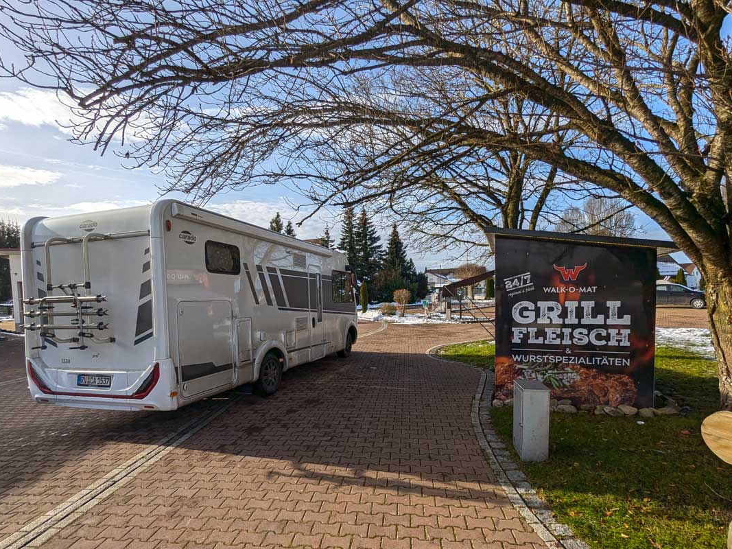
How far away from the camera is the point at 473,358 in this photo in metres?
11.2

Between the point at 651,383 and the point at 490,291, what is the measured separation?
2943cm

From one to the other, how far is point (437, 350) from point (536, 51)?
31.6 feet

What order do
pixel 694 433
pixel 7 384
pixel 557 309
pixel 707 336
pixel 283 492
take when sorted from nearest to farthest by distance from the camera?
pixel 283 492, pixel 694 433, pixel 557 309, pixel 7 384, pixel 707 336

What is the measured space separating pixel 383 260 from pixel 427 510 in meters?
38.0

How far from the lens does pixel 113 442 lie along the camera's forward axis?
17.2 ft

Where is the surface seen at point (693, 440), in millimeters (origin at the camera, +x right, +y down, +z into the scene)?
(3781, 1920, 4699)

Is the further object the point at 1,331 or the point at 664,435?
the point at 1,331

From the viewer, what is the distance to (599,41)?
4.74 metres

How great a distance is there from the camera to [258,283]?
6.95m

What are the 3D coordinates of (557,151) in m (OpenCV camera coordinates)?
(2.49, -1.60, 5.32)

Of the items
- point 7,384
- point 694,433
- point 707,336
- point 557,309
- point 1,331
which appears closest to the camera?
point 694,433

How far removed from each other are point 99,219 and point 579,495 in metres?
6.18

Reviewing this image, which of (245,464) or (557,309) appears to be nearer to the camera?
(245,464)

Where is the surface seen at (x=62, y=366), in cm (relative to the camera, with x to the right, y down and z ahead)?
(-391, 119, 535)

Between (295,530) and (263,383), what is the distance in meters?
4.05

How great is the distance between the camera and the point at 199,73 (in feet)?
12.2

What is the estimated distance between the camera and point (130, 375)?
5.01 metres

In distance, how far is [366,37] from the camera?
371 cm

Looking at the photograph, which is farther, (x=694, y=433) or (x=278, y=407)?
(x=278, y=407)

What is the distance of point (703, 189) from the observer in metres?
4.67

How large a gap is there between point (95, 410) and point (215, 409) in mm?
2008

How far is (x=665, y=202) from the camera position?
457cm
